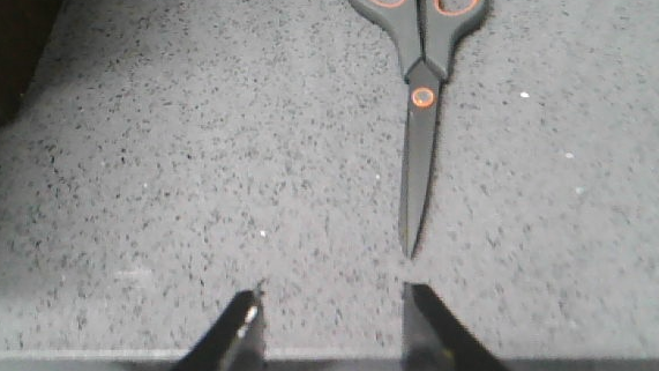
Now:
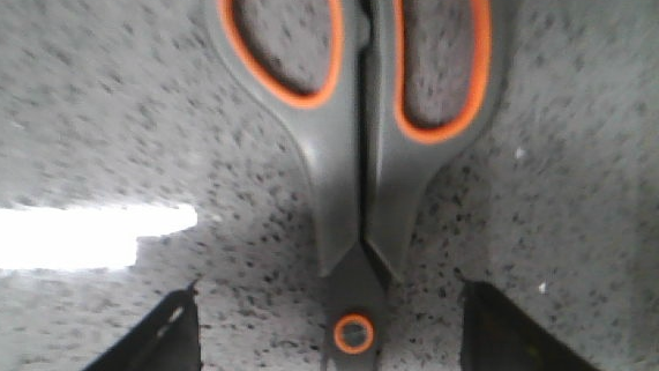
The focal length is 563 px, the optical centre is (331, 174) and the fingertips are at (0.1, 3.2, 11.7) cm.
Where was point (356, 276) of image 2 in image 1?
[421, 73]
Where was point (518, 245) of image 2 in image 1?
[513, 71]
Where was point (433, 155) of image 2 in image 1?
[456, 19]
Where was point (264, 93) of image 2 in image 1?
[372, 5]
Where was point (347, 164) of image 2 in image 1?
[413, 27]
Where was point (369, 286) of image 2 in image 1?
[429, 76]
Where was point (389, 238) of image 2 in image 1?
[437, 53]
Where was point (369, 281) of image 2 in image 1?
[429, 75]
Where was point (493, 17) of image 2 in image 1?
out of view
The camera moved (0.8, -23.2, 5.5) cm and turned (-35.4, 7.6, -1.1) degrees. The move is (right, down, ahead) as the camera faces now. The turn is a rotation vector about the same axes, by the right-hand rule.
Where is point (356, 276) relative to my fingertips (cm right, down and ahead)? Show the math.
In image 1: (421, 73)
Lens distortion: small
Corrected for the turn = (421, 73) rotated by (35.4, -7.6, 1.1) degrees = (370, -392)
Parallax in y = -392 - 276 = -668 px
Pixels from centre = -392 - 174 = -566 px
Depth = (focal length × move down - pixels from centre × move ahead) / parallax = (563 × (-23.2) - (-566) × 5.5) / (-668) = (-13061.6 - (-3113)) / (-668) = -9948.6 / (-668) = 14.9 cm
Right of the camera = (x - centre x) × depth / focal length = (356 - 331) × 14.9 / 563 = 0.7 cm
Down from the camera = (y - centre y) × depth / focal length = (276 - 174) × 14.9 / 563 = 2.7 cm
From the fingertips = (right, down, depth) - fingertips = (0.7, 2.7, 14.9) - (0.1, 3.2, 11.7) = (0.6, -0.5, 3.2) cm
Between the fingers? no
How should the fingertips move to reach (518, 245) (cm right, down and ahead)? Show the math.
In image 1: (513, 71)
Lens distortion: small
Corrected for the turn = (513, 71) rotated by (35.4, -7.6, 1.1) degrees = (492, -383)
Parallax in y = -383 - 245 = -628 px
Pixels from centre = -383 - 174 = -557 px
Depth = (focal length × move down - pixels from centre × move ahead) / parallax = (563 × (-23.2) - (-557) × 5.5) / (-628) = (-13061.6 - (-3063.5)) / (-628) = -9998.1 / (-628) = 15.9 cm
Right of the camera = (x - centre x) × depth / focal length = (518 - 331) × 15.9 / 563 = 5.3 cm
Down from the camera = (y - centre y) × depth / focal length = (245 - 174) × 15.9 / 563 = 2.0 cm
From the fingertips = (right, down, depth) - fingertips = (5.3, 2.0, 15.9) - (0.1, 3.2, 11.7) = (5.2, -1.2, 4.2) cm
Between the fingers? no
